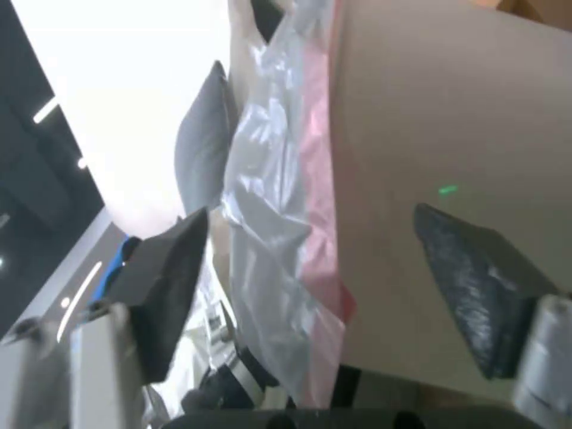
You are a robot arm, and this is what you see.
**how far away is pixel (207,119) from the camera in this shot
(A) 786 mm (B) 8364 mm (C) 1728 mm (D) 3802 mm**
A

**At what distance from the camera does pixel (208,118) appear?
(A) 288 mm (B) 786 mm (C) 476 mm**
B

**What depth does the camera see pixel (151,47) at?
(A) 1132 mm (B) 521 mm**
A

**Say the depth of pixel (233,61).
(A) 384 mm (B) 824 mm (C) 179 mm (D) 1768 mm**
B

